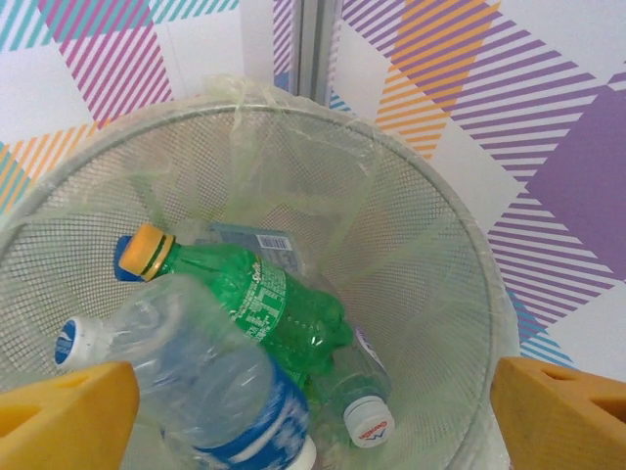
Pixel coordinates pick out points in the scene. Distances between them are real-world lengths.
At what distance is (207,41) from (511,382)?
42.9 cm

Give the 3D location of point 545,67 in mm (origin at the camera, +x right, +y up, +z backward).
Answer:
(150, 107, -240)

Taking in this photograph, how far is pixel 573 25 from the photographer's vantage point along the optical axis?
8.61 inches

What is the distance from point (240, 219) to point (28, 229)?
0.161 m

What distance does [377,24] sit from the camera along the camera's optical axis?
0.364 metres

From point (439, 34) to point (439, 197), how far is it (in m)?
0.155

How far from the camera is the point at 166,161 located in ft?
0.876

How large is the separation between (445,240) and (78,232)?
0.225 meters

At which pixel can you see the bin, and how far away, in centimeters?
(411, 225), 26.2 centimeters

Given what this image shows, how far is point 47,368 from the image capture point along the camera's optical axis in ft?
0.666

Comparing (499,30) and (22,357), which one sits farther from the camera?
(499,30)

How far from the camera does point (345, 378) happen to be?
278 mm

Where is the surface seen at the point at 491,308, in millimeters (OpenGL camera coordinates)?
(92, -36, -191)

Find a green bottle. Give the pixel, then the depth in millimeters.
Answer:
(259, 305), 233 millimeters

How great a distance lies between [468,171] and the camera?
332 millimetres

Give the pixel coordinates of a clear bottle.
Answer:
[210, 393]

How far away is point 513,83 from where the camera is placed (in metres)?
0.264

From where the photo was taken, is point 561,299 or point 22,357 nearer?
point 22,357

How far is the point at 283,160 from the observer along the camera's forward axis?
11.43 inches

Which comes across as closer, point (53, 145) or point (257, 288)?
point (257, 288)
